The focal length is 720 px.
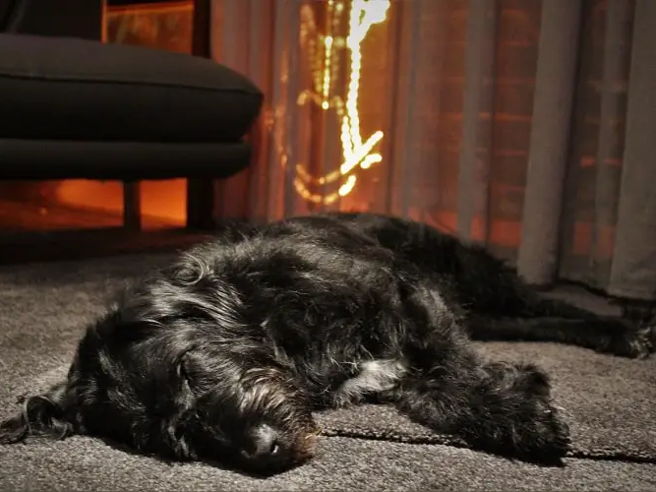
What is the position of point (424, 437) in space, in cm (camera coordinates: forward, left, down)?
(106, -14, 28)

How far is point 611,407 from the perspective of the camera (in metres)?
1.16

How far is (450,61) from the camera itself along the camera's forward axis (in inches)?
84.1

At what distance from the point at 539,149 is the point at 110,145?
3.94 ft

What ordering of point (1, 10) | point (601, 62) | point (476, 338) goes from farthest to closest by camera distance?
1. point (1, 10)
2. point (601, 62)
3. point (476, 338)

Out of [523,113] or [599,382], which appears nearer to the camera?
[599,382]

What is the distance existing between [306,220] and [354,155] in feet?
2.85

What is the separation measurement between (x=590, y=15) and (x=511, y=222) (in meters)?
0.60

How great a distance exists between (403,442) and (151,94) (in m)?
1.41

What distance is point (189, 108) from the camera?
2169 mm

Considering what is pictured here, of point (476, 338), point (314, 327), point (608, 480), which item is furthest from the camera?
point (476, 338)

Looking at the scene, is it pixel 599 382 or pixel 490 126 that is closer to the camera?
pixel 599 382

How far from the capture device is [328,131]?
7.97ft

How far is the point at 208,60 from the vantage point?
2.32 m

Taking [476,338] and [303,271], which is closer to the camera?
[303,271]

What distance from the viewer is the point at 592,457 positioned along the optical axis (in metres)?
0.98

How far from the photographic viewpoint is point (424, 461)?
973mm

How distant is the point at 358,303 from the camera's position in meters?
1.25

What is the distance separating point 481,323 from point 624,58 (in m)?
0.78

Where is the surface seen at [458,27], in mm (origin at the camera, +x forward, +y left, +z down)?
(2108, -382, -639)

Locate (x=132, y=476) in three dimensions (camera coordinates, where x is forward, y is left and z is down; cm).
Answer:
(91, 25, 29)

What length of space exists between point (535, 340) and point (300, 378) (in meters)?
0.66

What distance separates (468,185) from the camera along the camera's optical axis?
81.1 inches
